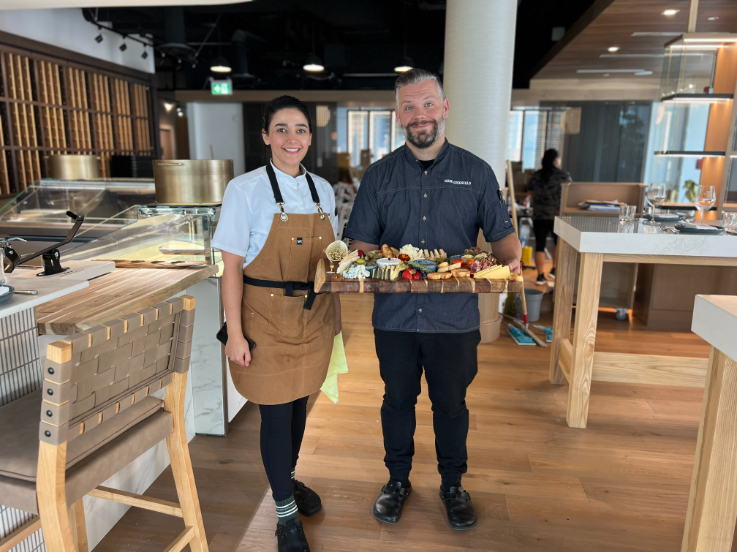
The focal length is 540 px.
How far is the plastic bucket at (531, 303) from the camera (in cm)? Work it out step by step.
Opposite edges: (530, 288), (530, 322)
True size: about 30.8 cm
Size in the image = 322 - 288 = 34 px
Distance from the camera = focal length * true size / size in the image = 540 * 30.8 / 34 = 489.2 cm
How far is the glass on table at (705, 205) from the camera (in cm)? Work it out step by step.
Opposite edges: (702, 184), (701, 223)
True size: about 22.2 cm
Size in the image = sqrt((702 - 701)^2 + (223 - 184)^2) = 39 px
Distance from the camera = focal length * true size / size in the image = 540 * 22.2 / 39 = 307.4 cm
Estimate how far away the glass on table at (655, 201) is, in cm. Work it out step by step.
Opposite edges: (652, 183), (652, 221)
True size: about 23.4 cm
Size in the image = 221 - 183 = 38 px
Distance from the camera = focal length * true size / size in the image = 540 * 23.4 / 38 = 332.5 cm
